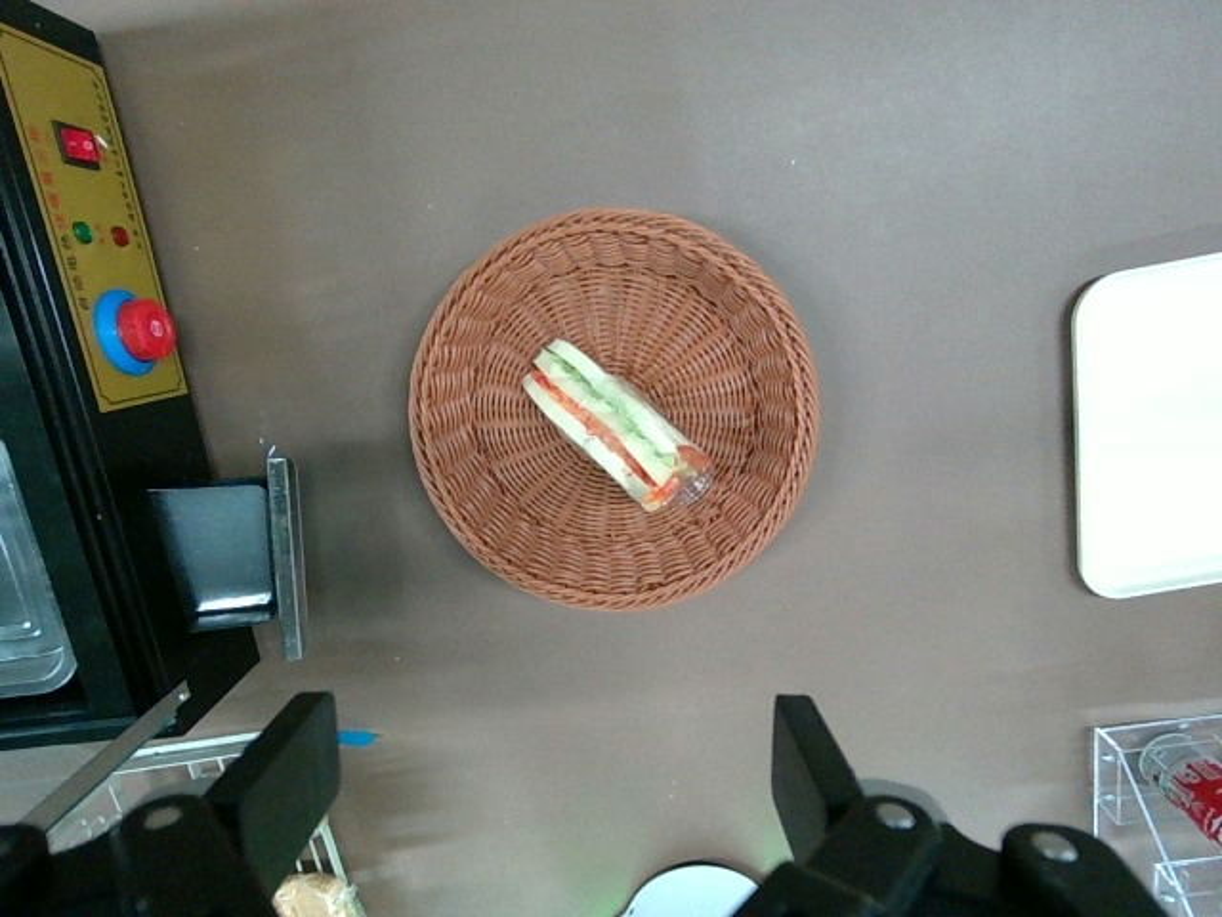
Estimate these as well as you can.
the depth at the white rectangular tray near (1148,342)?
roughly 0.554m
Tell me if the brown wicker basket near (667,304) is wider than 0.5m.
no
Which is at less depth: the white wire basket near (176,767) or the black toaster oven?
the black toaster oven
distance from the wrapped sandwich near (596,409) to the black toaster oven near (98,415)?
roughly 0.318m
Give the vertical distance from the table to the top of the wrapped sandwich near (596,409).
roughly 0.128m
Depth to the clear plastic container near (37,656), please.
roughly 0.519m
